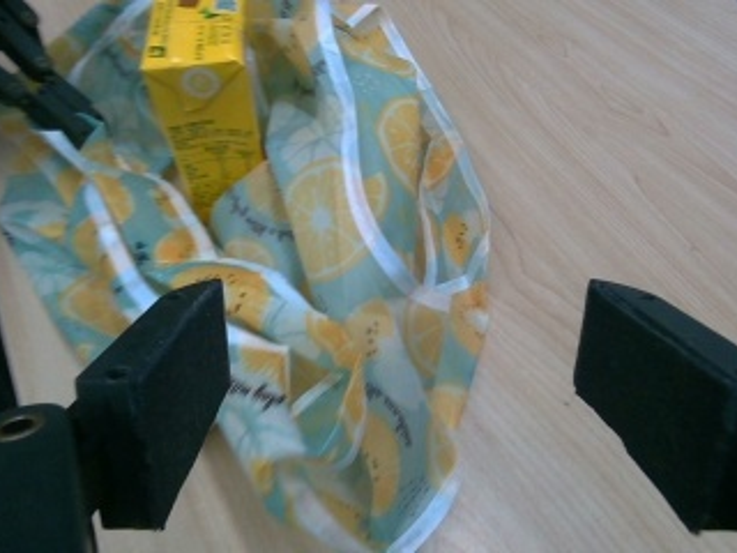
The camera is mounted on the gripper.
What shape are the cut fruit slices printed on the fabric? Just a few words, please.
Round, like wheels
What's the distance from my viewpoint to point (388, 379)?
19.6 cm
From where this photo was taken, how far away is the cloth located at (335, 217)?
20.0 cm
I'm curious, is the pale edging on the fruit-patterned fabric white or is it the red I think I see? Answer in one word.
White
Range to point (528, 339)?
25.0 cm
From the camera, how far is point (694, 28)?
40.8 cm
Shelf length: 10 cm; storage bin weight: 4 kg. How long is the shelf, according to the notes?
The shelf is 10 cm long.
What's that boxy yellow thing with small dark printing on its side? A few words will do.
A drink carton
